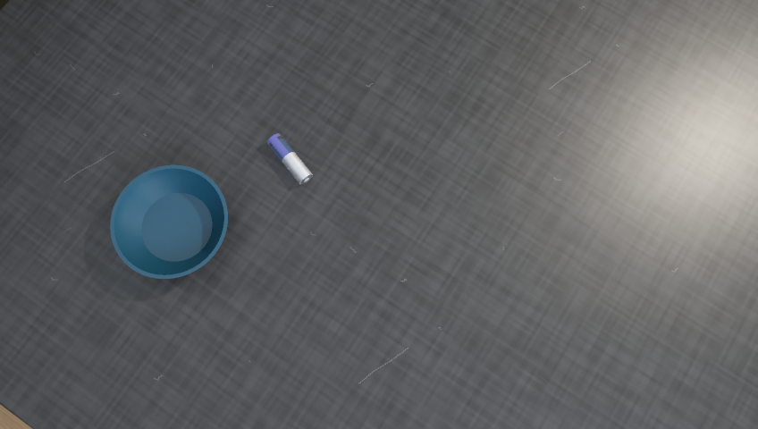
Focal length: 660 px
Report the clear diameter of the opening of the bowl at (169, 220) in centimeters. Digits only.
9.3
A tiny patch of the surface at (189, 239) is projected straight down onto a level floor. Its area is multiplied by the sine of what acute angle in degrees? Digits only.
90
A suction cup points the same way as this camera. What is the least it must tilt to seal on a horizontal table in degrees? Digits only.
15
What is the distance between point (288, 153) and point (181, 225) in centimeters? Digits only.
11.3
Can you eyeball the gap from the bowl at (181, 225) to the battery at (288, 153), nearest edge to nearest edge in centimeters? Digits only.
6.1
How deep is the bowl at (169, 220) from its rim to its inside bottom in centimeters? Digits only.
2.2
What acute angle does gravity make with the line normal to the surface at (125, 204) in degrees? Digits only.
57
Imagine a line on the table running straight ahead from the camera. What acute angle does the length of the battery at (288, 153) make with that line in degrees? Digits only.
39
